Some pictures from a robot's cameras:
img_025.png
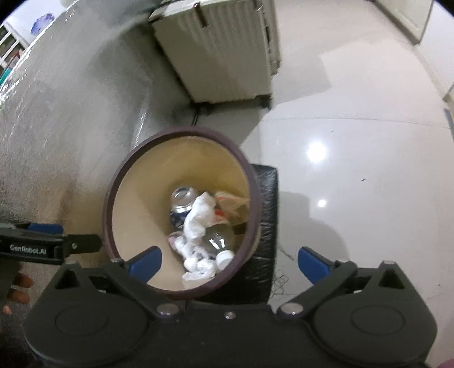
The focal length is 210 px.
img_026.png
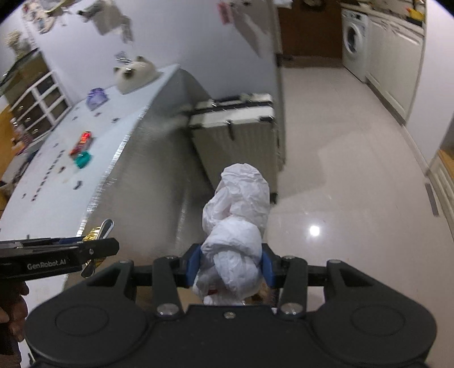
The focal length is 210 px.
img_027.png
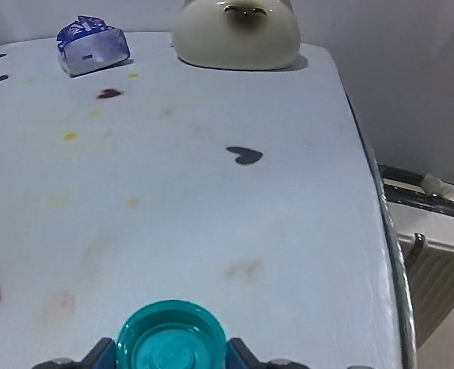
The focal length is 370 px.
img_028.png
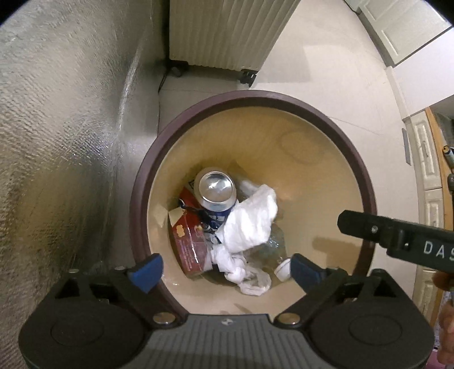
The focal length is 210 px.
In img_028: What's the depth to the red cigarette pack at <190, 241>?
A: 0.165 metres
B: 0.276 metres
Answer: B
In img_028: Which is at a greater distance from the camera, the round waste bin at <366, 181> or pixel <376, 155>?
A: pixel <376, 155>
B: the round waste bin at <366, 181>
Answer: A
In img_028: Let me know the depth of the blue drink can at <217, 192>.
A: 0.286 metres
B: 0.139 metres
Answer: A
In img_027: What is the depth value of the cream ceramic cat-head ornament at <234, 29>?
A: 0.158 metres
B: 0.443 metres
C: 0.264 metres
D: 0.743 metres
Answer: B
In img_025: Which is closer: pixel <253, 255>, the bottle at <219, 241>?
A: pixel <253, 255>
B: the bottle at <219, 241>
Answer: B
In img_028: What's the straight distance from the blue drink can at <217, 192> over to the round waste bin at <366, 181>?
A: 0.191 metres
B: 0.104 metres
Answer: A
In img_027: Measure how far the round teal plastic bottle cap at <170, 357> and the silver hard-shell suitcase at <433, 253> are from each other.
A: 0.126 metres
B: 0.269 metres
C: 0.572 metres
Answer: C
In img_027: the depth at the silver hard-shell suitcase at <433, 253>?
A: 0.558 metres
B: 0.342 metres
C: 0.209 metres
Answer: A
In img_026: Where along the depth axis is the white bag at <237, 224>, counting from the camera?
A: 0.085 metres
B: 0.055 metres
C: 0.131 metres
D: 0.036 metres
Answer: C
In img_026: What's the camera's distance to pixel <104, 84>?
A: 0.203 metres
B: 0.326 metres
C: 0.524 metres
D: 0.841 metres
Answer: D
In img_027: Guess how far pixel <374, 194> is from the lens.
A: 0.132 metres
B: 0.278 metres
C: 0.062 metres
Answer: B
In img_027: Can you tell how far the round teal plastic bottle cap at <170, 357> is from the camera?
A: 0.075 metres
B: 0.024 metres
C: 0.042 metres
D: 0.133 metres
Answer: D
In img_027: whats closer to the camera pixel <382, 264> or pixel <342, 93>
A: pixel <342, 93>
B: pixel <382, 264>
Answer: B
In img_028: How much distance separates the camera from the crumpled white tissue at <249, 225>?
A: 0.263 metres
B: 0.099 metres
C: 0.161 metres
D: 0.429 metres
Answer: A
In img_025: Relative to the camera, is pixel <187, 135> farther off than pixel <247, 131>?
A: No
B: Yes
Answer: A
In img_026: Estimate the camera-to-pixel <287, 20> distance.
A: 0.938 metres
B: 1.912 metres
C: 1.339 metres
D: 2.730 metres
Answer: B
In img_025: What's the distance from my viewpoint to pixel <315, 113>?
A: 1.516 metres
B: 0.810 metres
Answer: B
